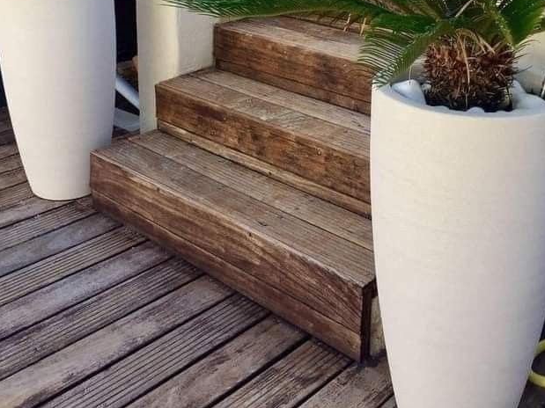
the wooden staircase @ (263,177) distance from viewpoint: 124.7 inches.
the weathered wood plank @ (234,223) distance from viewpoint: 114.0 inches.
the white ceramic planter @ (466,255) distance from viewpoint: 90.2 inches.
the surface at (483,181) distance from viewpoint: 88.6 inches.
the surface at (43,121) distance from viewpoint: 131.7 inches.
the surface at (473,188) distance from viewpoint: 88.8 inches.
